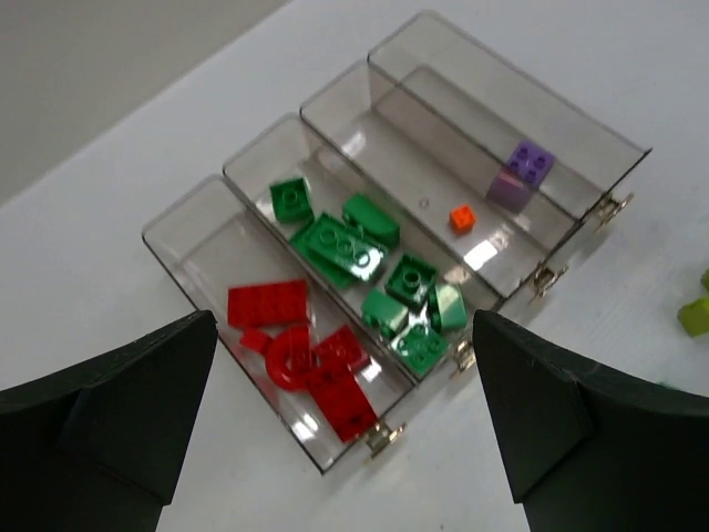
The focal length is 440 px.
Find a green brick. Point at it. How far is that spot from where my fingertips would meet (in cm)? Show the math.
Where the fingertips would meet: at (340, 319), depth ~ 14.9 cm
Green brick: at (289, 194), depth ~ 37.2 cm
Forward = object depth - fingertip depth = 37.2 - 14.9 = 22.3 cm
Right of the fingertips ~ -5.2 cm
Down from the fingertips ~ -8.3 cm
Total distance = sqrt(forward**2 + right**2 + down**2) = sqrt(22.3**2 + (-5.2)**2 + (-8.3)**2) = 24.4 cm
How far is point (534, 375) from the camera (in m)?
0.10
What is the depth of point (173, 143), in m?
0.43
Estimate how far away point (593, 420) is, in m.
0.07
